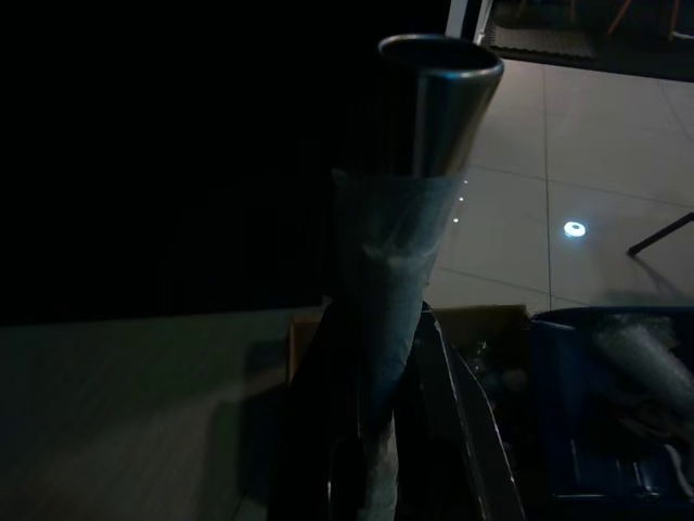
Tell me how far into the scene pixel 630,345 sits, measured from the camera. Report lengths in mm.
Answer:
Looks like 535 mm.
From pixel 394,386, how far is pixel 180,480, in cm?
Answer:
I get 82.2 cm.
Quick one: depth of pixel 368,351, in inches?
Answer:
Approximately 2.8 in.
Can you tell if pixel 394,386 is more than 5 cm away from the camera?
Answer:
Yes.
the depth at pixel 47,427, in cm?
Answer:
About 82.0 cm.
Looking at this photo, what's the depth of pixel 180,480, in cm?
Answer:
Around 75.3 cm.
